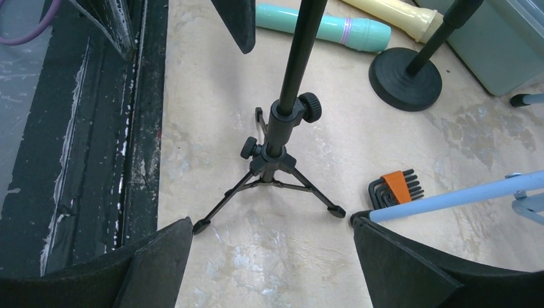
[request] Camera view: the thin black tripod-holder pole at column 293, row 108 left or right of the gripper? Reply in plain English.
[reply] To reach the thin black tripod-holder pole at column 293, row 108, the hand has to go right.
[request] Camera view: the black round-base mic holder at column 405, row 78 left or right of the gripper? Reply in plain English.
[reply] To reach the black round-base mic holder at column 405, row 78, the hand has to go right.
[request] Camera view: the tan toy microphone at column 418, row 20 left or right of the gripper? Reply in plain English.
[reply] To reach the tan toy microphone at column 418, row 20, the hand has to go right.
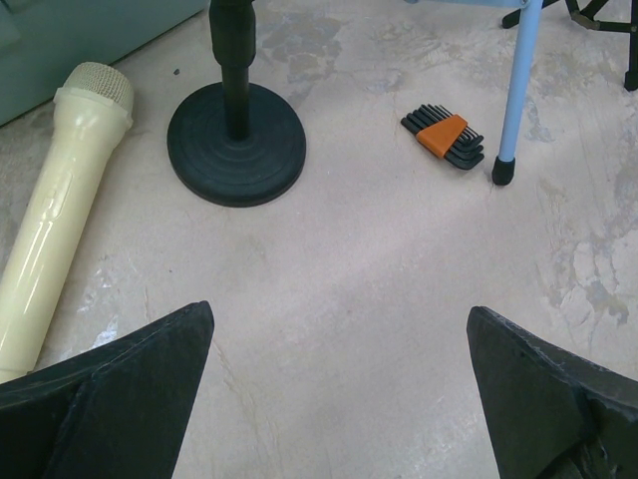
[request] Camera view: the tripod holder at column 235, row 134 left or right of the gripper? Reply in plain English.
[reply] To reach the tripod holder at column 235, row 134, the hand has to go left.
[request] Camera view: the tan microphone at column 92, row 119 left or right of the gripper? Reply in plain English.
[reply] To reach the tan microphone at column 92, row 119, the hand has to go left.
